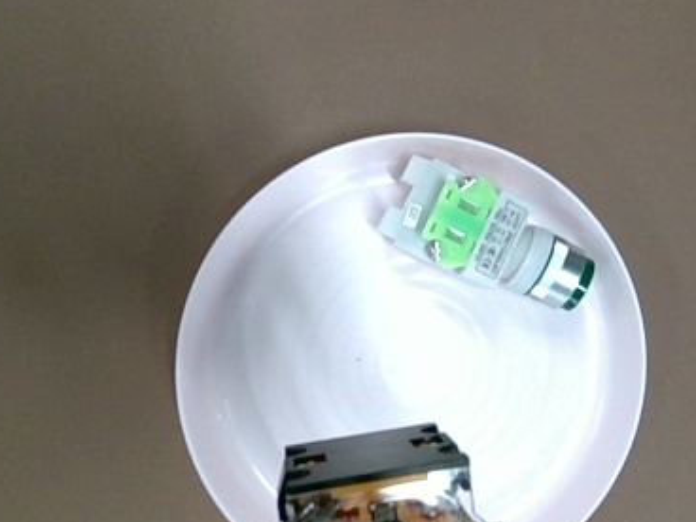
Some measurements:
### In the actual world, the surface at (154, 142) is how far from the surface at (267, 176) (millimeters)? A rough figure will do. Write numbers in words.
forty-five millimetres

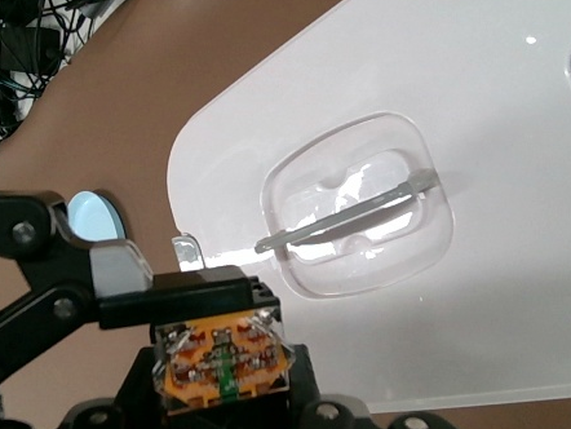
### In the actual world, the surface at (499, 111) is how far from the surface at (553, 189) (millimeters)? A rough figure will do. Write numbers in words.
forty-four millimetres

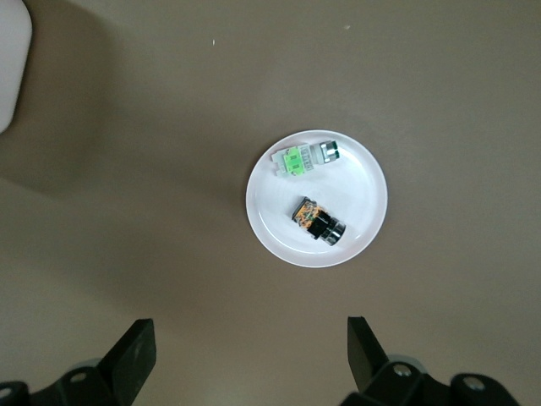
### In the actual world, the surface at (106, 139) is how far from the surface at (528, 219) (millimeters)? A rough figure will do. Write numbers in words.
five hundred eighty-one millimetres

